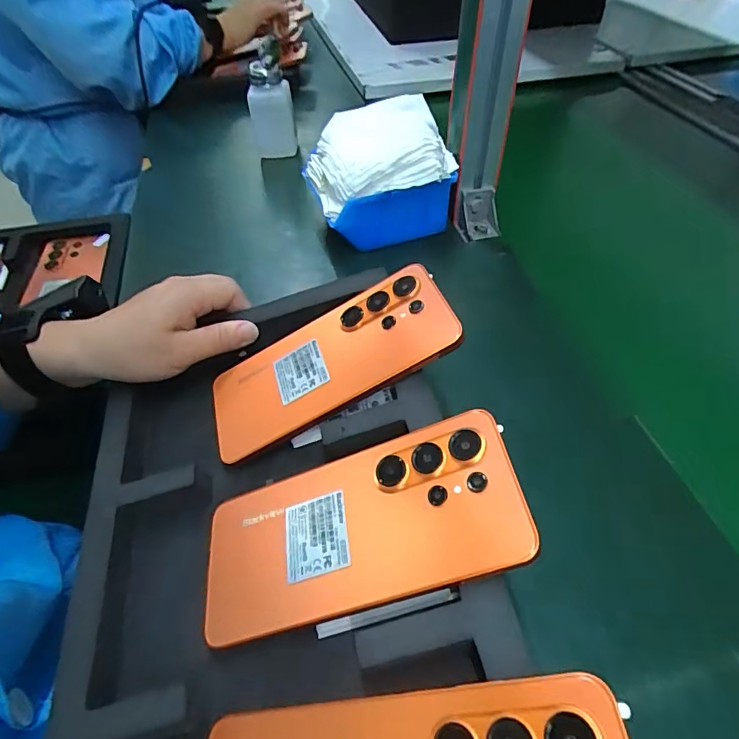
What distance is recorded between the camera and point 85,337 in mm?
318

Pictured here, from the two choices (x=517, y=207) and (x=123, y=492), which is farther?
(x=517, y=207)

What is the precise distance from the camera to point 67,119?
85.1 centimetres

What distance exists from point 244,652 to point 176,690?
1.34 inches

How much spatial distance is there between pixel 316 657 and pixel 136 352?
0.217 metres

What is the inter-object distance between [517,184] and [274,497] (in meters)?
1.109

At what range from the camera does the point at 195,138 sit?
775mm

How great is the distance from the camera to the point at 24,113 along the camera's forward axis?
881mm

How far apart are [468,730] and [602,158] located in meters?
1.155

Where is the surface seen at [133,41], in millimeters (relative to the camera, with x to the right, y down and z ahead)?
(-349, -486, 705)

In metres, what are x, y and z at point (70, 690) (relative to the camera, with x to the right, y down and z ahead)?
(-0.142, 0.152, 0.226)

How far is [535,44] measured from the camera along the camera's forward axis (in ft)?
3.149

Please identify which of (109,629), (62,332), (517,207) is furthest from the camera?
(517,207)

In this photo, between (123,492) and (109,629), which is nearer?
(109,629)

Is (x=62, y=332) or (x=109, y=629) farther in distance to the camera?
(x=62, y=332)

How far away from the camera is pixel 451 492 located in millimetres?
225

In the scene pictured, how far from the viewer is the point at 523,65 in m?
0.818

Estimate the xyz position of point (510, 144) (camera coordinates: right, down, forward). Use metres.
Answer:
(0.303, -0.485, 1.027)

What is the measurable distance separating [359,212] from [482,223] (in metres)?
0.139

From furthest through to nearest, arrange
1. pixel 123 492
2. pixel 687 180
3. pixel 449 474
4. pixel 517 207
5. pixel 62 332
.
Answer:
1. pixel 517 207
2. pixel 687 180
3. pixel 62 332
4. pixel 123 492
5. pixel 449 474

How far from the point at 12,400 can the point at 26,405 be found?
1.2 cm

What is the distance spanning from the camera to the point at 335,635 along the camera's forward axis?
0.232 meters

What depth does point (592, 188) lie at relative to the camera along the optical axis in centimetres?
113.0
